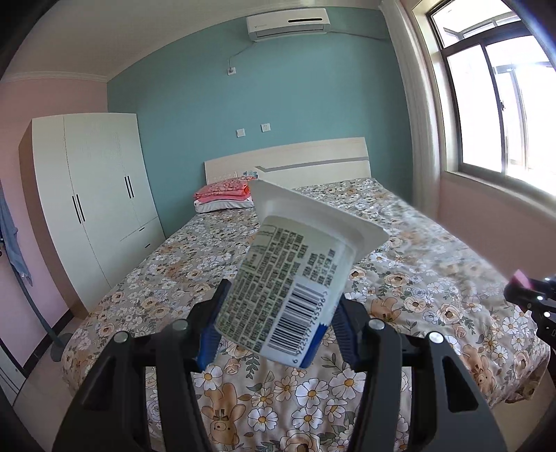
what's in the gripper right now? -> It's holding a white tub-shaped container with a barcode and printed text on its side.
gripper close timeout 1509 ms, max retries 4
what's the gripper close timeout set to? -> 1509 ms
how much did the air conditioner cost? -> Can't tell, the photo doesn't show a price for the air conditioner.
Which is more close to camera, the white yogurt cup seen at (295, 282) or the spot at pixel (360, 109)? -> It's the white yogurt cup seen at (295, 282).
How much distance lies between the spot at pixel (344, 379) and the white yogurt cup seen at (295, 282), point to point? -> Approximately 44.1 cm.
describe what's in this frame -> A bedroom with a flower-print bed, white wardrobe, teal and pink walls, a wall-mounted air conditioner and a bright window, with black gripper fingers holding a white container in front.
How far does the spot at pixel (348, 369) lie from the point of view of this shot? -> Roughly 38.9 cm.
